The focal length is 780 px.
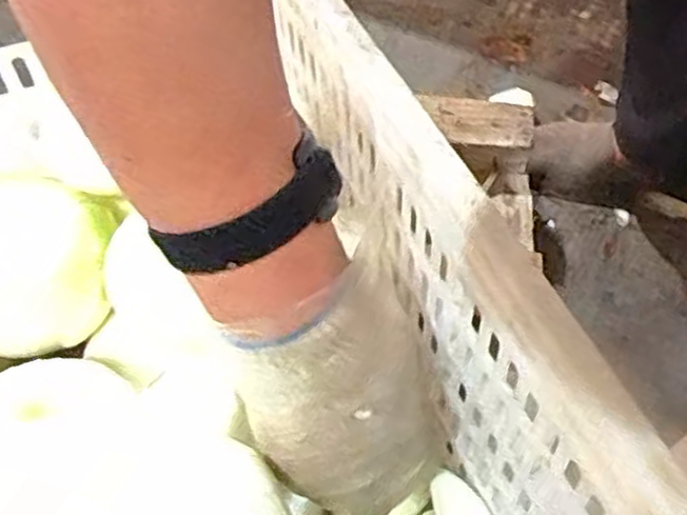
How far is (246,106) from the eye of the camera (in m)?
0.287

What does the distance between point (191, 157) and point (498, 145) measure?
20.28 inches

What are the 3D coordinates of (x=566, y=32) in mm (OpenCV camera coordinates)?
(315, -317, 1052)

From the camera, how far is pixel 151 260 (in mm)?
498

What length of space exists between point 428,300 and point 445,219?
0.078 m

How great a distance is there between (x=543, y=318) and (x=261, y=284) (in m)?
0.114

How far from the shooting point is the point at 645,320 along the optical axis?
0.784 m

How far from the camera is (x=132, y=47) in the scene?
256 mm

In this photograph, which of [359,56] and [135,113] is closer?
[135,113]

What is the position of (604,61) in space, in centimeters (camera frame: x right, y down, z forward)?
(36.0, -27.0, 102.4)

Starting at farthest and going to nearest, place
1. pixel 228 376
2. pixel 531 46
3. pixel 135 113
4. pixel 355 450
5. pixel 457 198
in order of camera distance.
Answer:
pixel 531 46, pixel 228 376, pixel 355 450, pixel 457 198, pixel 135 113

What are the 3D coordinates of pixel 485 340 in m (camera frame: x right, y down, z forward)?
(0.067, 0.039, 0.359)

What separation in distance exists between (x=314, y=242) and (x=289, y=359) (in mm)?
56

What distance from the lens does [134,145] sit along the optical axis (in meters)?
0.283

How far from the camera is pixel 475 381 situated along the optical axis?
395 millimetres

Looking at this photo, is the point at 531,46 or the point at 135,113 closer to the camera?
the point at 135,113

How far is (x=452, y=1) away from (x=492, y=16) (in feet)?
0.218

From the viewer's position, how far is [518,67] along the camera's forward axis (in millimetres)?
1002

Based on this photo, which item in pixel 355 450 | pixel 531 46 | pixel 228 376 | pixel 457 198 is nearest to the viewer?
pixel 457 198

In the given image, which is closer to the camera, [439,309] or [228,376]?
[439,309]

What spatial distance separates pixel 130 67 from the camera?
0.261 metres

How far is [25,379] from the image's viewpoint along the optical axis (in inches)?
19.04

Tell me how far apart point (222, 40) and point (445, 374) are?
0.239 m
